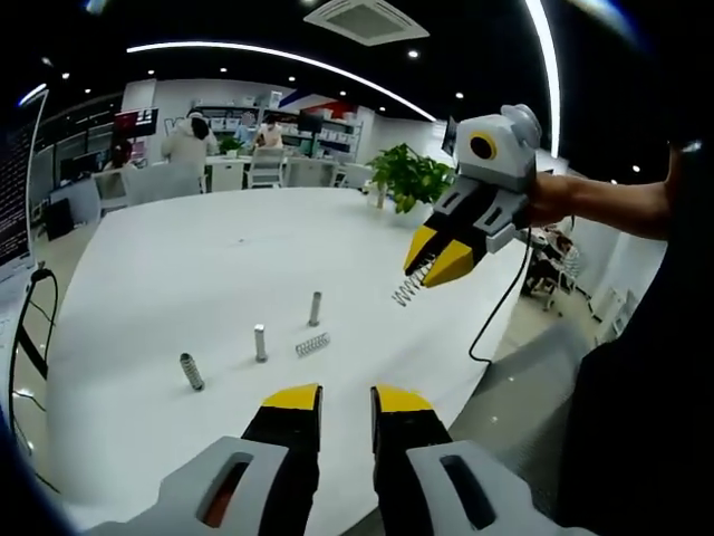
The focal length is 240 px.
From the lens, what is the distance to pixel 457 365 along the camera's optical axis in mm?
333

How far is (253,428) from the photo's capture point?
0.206 feet

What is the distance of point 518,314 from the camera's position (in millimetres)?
2182

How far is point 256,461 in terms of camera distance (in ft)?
0.148

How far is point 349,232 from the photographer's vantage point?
0.741 metres

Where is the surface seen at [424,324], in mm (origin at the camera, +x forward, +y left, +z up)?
(413, -134, -84)

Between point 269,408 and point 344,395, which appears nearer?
point 269,408

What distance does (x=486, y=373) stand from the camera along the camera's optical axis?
1.104ft

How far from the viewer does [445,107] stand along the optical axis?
177.09 inches

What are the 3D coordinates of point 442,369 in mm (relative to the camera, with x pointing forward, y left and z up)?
(323, -139, -138)

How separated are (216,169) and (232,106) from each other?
310.4 cm

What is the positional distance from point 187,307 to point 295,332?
0.188 m

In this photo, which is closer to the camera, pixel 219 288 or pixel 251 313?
pixel 251 313

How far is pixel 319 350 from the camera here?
316 millimetres

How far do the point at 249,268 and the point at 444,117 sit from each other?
22.573 ft

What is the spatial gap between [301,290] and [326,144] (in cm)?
655.1

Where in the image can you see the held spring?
[405, 287]
